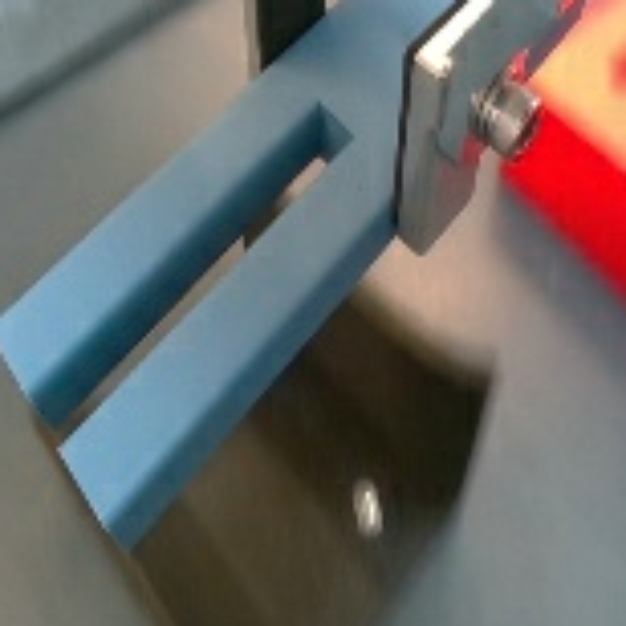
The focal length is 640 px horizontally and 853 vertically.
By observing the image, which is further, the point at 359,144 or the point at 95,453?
the point at 359,144

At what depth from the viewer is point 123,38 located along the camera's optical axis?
386 mm

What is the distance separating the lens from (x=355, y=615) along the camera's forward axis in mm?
225

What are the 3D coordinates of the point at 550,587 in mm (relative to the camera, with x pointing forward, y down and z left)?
(235, 75, -87)

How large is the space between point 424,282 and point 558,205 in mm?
72

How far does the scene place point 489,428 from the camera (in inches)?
10.38

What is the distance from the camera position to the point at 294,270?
132mm

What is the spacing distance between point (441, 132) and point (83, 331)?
0.076m

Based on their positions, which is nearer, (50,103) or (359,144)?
(359,144)

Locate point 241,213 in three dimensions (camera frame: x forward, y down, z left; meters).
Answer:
(0.143, -0.017, 0.016)

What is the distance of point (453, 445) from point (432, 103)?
12.8cm

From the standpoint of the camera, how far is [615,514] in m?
0.245

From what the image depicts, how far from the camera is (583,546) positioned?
0.241 meters

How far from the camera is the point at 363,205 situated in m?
0.137

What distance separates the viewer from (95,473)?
11.9 centimetres

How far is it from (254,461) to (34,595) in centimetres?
8.7

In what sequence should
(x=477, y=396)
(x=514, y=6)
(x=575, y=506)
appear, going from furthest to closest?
1. (x=575, y=506)
2. (x=477, y=396)
3. (x=514, y=6)

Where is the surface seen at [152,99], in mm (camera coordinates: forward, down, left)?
(360, -92, 92)

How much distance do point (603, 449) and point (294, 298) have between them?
0.181 meters

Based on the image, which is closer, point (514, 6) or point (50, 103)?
point (514, 6)

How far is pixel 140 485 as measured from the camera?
118mm

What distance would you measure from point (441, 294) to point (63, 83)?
0.239 m

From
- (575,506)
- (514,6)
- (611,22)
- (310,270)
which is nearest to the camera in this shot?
(514,6)
